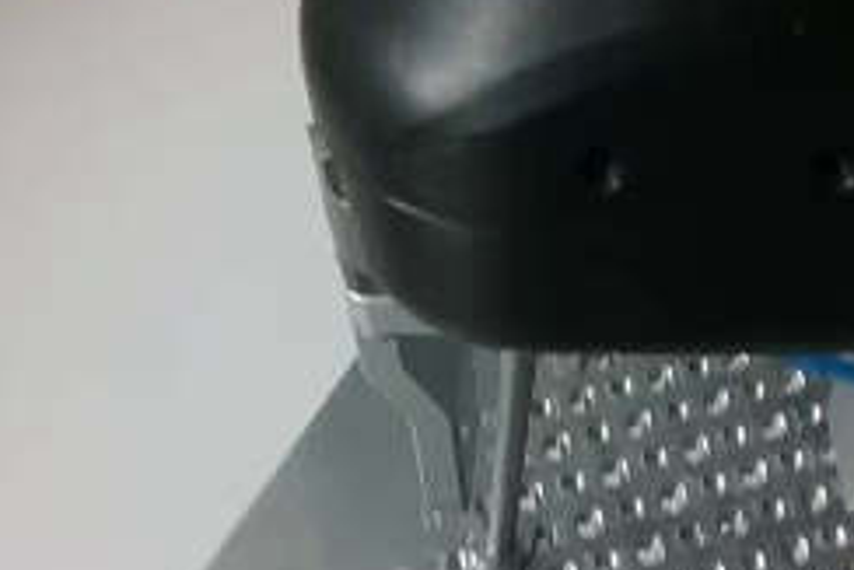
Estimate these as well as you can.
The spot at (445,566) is 0mm above the table.
